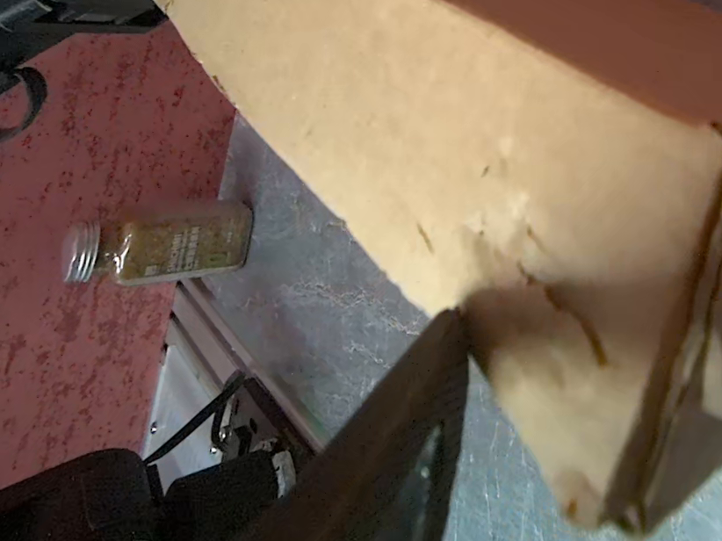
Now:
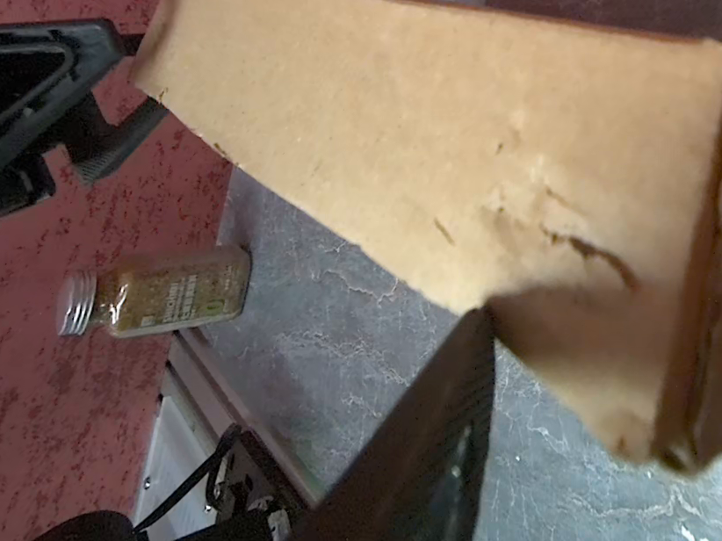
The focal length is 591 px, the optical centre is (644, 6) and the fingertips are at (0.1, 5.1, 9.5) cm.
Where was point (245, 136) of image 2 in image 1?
[243, 77]
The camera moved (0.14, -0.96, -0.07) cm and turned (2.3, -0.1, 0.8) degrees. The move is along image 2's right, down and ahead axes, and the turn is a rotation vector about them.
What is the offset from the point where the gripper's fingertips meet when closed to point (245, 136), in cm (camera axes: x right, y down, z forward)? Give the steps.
Same point in image 1: (243, 77)
Lens distortion: small, but non-square pixels can throw off triangulation
Depth by eye ≈ 17.1 cm
Right of the camera ≈ -11.6 cm
Down from the camera ≈ 3.5 cm
From the fingertips = (right, down, depth) - fingertips = (-11.6, 3.5, 17.1) - (0.1, 5.1, 9.5) = (-11.7, -1.6, 7.6) cm
Between the fingers? no
